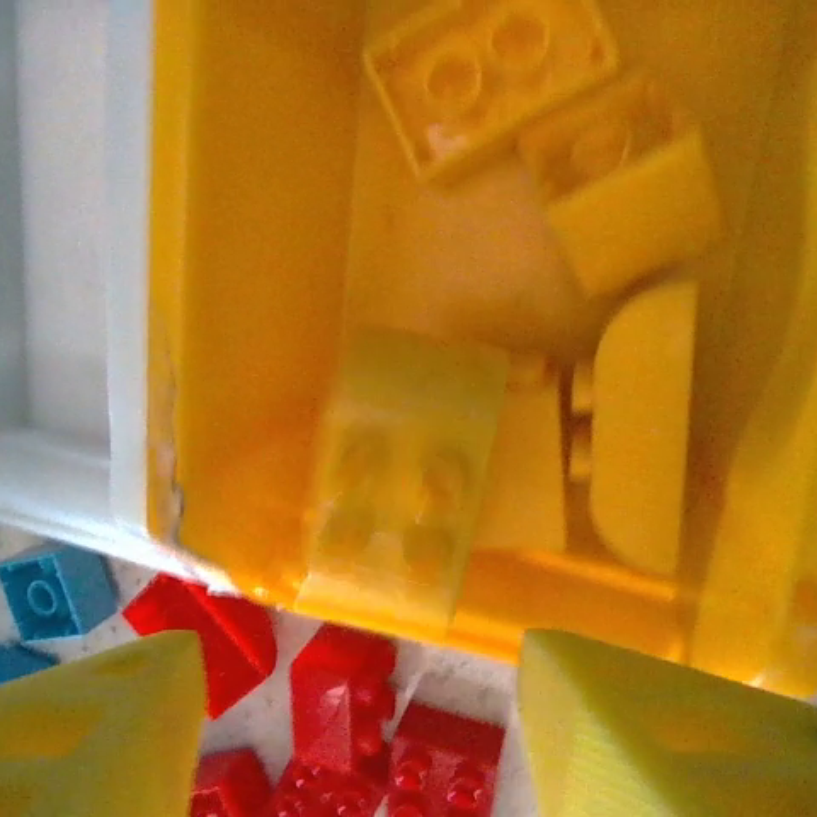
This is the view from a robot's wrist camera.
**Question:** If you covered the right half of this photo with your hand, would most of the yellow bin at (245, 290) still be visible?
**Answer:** yes

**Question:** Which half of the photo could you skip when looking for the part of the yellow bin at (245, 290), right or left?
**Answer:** right

